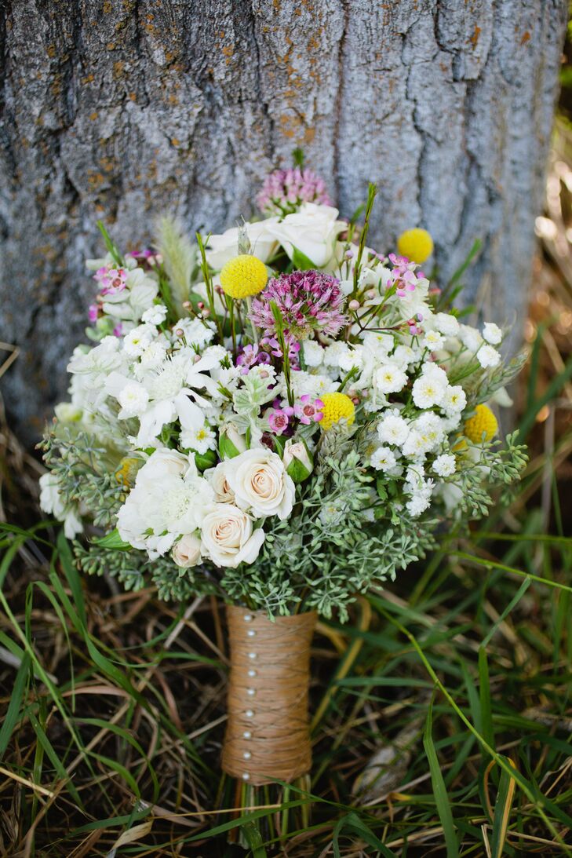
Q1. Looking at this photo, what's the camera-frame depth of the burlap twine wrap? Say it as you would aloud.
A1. Sixty centimetres

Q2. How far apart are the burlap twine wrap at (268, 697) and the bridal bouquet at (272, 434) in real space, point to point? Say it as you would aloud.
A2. Eighteen centimetres

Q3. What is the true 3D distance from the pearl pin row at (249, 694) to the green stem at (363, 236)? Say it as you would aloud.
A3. Twenty-eight centimetres

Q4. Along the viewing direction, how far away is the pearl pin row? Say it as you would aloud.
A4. Sixty-one centimetres

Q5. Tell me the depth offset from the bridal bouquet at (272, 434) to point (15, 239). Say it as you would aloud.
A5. Fifteen centimetres

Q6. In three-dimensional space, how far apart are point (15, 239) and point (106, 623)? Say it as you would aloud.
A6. Twenty-seven centimetres

